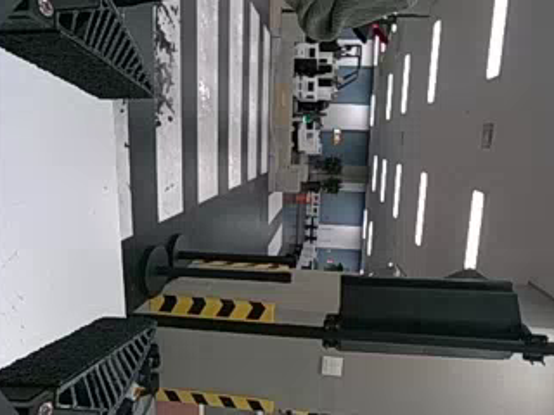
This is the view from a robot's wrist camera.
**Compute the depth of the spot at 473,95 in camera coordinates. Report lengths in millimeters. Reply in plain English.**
From where the picture was taken, the spot at 473,95 is about 4178 mm away.

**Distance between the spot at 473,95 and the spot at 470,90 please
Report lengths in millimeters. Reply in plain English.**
The 3D distance between the spot at 473,95 and the spot at 470,90 comes to 169 mm.

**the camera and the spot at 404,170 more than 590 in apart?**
no

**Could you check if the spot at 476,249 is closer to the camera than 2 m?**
no

